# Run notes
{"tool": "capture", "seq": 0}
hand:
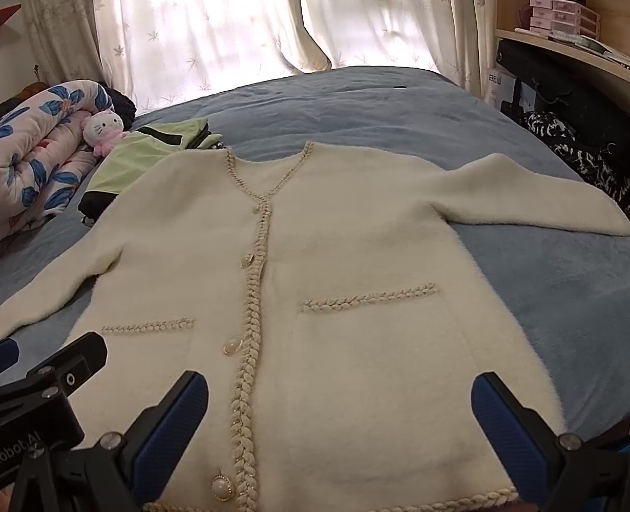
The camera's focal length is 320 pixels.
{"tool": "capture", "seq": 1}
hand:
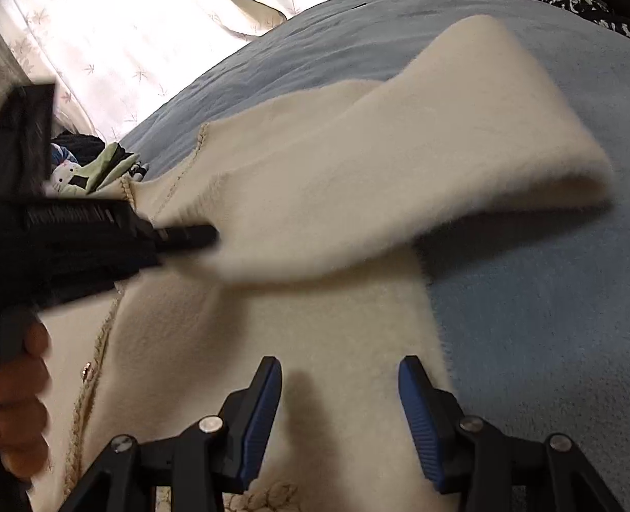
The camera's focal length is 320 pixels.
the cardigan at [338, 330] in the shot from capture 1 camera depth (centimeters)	12.5
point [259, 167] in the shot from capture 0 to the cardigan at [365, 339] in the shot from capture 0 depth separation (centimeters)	33.3
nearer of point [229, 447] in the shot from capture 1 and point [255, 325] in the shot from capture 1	point [229, 447] in the shot from capture 1
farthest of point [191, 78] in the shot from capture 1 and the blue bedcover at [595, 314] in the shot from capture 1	point [191, 78] in the shot from capture 1
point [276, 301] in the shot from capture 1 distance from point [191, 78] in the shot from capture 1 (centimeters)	134.0
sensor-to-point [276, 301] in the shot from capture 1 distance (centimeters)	15.2
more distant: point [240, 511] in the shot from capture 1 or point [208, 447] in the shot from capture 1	point [240, 511] in the shot from capture 1
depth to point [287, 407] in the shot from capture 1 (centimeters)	11.2
